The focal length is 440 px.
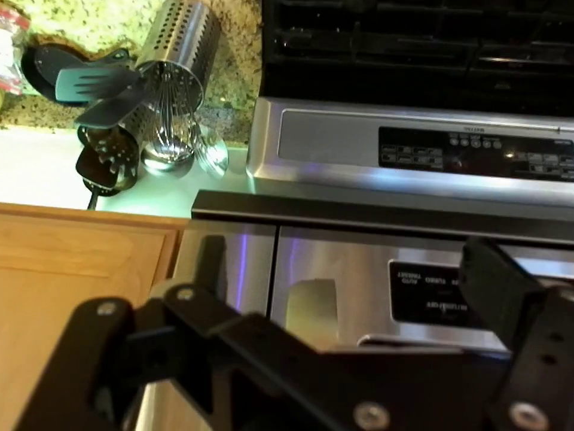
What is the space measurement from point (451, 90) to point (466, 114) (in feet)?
0.209

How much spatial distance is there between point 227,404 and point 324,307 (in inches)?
8.69

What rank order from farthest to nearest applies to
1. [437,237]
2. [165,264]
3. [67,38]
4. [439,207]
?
[67,38], [439,207], [165,264], [437,237]

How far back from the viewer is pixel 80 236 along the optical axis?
1.420 feet

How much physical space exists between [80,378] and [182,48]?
2.296ft

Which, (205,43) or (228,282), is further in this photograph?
(205,43)

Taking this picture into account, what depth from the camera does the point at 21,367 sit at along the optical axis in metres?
0.377

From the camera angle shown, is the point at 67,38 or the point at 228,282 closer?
the point at 228,282

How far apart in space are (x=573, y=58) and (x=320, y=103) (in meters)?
0.442

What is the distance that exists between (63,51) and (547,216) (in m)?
0.923

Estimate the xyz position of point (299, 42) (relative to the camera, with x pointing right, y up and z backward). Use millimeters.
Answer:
(22, 314, -802)

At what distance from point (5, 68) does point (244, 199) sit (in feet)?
2.346

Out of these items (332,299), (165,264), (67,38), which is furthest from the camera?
(67,38)

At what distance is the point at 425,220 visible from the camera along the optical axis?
0.373 m

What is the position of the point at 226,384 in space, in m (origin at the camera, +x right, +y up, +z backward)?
(-0.013, -0.038, -0.097)

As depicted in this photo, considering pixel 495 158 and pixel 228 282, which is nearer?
pixel 228 282

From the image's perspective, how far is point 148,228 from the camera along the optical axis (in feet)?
1.450

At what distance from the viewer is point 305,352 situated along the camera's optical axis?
0.087 metres

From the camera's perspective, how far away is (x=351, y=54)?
2.656 ft

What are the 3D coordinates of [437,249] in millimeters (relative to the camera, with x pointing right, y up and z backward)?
(117, -26, -348)

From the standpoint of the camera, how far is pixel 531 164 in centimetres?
73.5

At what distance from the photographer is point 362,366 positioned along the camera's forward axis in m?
0.093

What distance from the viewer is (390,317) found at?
0.313 meters
